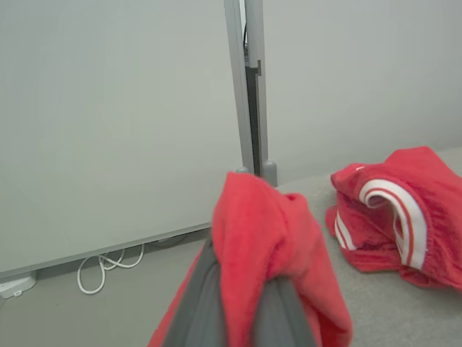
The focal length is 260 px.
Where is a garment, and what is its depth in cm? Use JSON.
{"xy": [419, 223], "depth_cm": 21.4}
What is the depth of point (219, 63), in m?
0.574
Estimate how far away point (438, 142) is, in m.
0.851
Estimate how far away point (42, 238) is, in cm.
69.6
